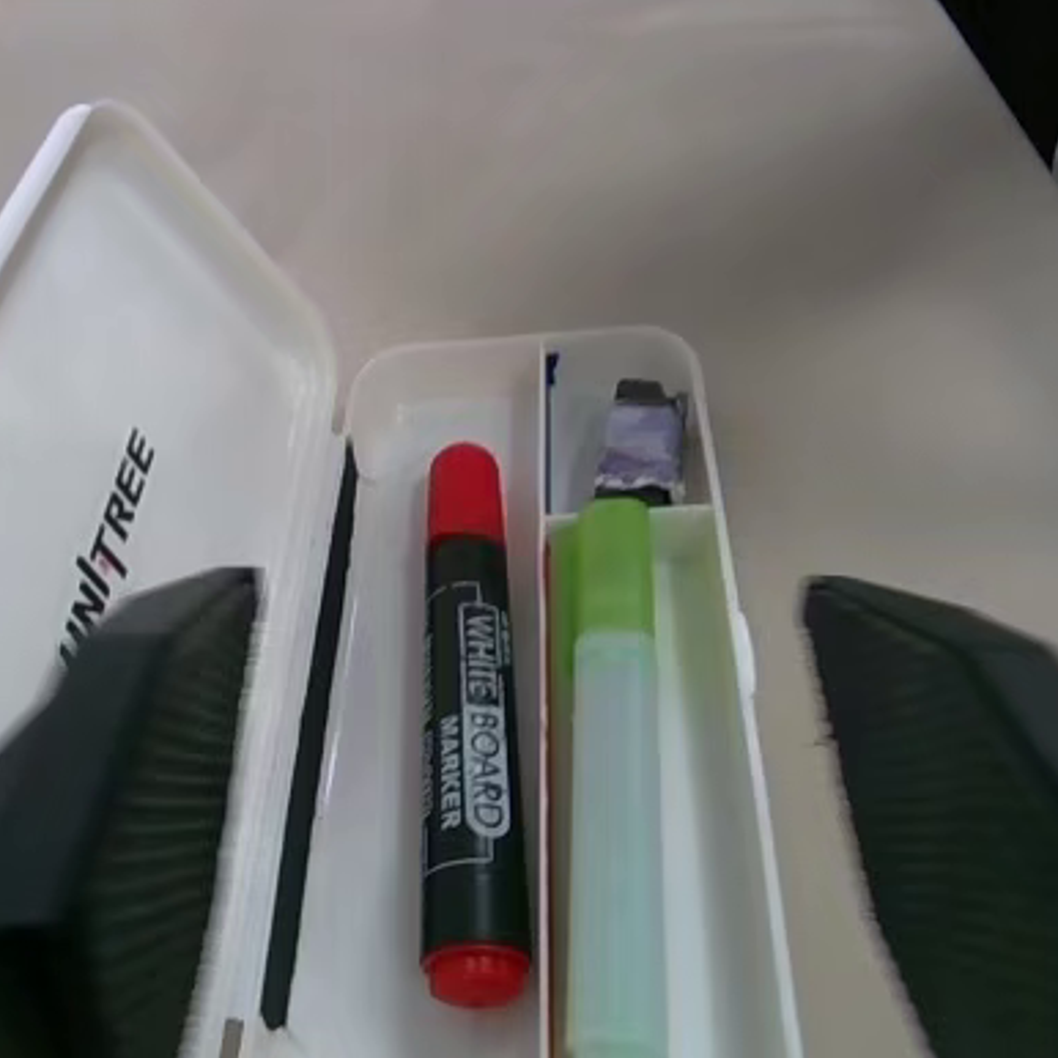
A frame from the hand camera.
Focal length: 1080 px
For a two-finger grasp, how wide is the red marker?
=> 1.6 cm
